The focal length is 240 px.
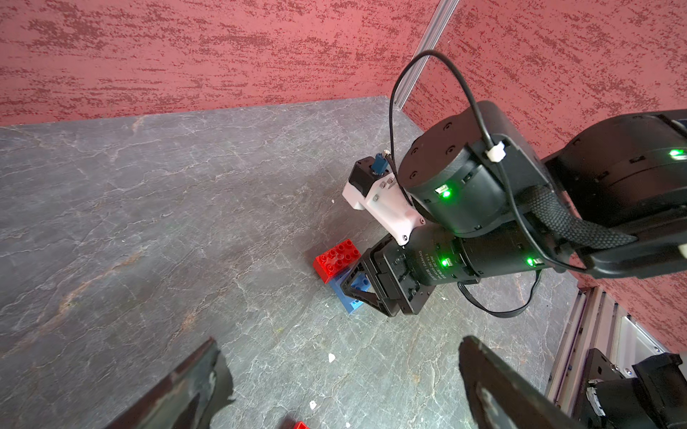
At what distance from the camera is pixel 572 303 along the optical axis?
524mm

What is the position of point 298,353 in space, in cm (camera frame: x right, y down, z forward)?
(-5.3, 15.3, 28.7)

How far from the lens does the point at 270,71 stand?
500 mm

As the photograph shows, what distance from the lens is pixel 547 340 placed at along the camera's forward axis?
0.440 meters

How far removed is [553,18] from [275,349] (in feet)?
2.626

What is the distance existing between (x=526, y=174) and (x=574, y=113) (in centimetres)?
60.3

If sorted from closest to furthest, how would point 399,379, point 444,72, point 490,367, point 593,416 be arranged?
point 490,367 → point 399,379 → point 593,416 → point 444,72

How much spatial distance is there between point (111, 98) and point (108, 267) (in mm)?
275

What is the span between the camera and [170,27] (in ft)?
1.176

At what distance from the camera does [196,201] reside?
0.352 metres

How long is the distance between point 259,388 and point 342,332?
11.1 cm

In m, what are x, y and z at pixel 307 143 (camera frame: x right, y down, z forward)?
(-0.077, -0.144, 0.519)

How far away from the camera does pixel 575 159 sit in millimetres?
169

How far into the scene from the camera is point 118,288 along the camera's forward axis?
26.1 cm

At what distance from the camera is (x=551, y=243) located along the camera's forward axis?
0.522 feet

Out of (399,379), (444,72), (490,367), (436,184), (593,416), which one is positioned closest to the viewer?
(490,367)

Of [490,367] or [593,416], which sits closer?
[490,367]

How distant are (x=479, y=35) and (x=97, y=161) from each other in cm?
84.2

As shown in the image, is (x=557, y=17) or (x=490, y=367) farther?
(x=557, y=17)

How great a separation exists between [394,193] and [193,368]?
0.210m

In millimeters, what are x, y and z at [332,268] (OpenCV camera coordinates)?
(-15, 67, 323)

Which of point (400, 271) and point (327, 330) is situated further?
point (327, 330)

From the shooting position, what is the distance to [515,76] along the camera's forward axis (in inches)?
23.61
